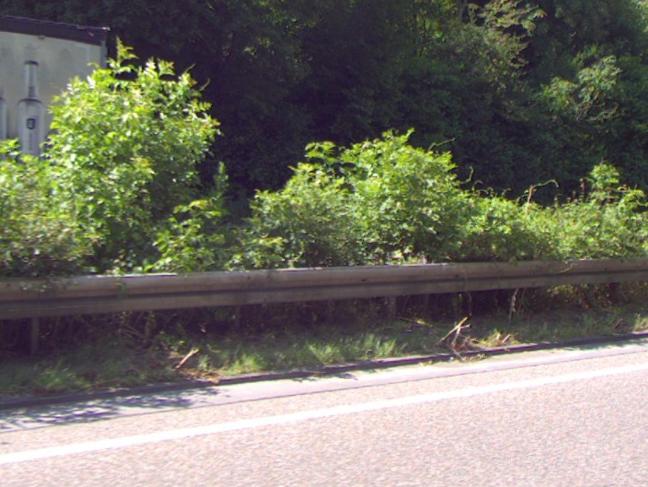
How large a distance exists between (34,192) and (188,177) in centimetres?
210

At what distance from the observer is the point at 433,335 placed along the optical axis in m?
8.49

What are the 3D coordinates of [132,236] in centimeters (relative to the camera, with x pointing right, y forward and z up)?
(-172, 732, 5)

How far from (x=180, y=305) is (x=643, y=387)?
3.93 metres

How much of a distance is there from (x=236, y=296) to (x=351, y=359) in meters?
1.15

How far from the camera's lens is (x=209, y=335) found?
289 inches

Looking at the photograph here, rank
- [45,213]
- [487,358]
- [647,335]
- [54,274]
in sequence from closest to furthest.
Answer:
[54,274], [45,213], [487,358], [647,335]

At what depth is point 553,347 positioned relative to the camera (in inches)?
351

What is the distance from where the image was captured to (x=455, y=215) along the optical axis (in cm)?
950

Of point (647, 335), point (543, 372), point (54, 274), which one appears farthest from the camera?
point (647, 335)

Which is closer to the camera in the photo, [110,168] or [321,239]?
[110,168]

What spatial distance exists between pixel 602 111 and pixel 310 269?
33818 millimetres

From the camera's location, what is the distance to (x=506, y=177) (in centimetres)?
3619

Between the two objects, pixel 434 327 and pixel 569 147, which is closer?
pixel 434 327

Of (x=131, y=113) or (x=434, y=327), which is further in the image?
(x=434, y=327)

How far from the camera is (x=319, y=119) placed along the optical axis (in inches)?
1258

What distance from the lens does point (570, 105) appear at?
3880 centimetres

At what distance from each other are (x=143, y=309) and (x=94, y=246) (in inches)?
30.6

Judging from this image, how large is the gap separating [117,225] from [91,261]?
437mm

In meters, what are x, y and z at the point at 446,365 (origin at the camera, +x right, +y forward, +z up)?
(1.05, 7.74, -1.04)

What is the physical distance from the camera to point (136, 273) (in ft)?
22.2

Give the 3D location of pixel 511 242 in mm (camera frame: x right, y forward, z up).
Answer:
(2020, 9593, 21)

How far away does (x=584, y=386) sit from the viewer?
717 cm
